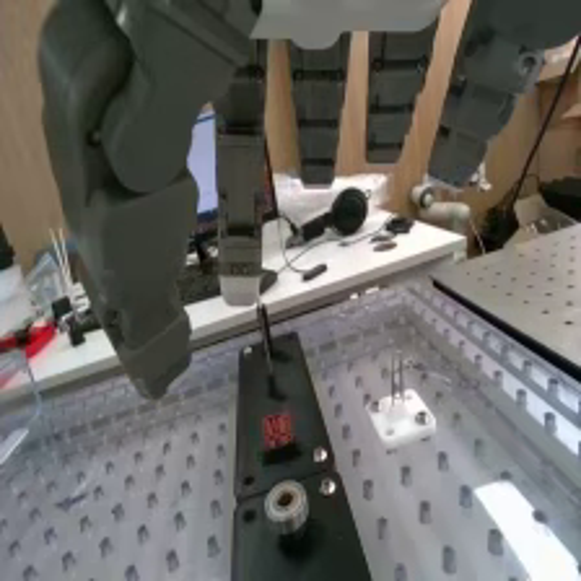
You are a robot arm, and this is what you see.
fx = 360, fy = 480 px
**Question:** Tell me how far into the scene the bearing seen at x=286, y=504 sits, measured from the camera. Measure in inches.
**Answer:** 7.9 in.

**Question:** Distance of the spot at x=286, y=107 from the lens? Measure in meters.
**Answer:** 2.636 m.

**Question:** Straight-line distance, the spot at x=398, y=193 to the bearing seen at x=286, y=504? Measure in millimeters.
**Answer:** 2663 mm.

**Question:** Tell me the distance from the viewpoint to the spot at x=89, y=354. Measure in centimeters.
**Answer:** 75.6 cm.

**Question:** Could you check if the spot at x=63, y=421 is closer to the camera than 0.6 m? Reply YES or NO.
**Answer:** YES.

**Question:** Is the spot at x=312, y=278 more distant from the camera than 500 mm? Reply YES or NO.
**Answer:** YES.

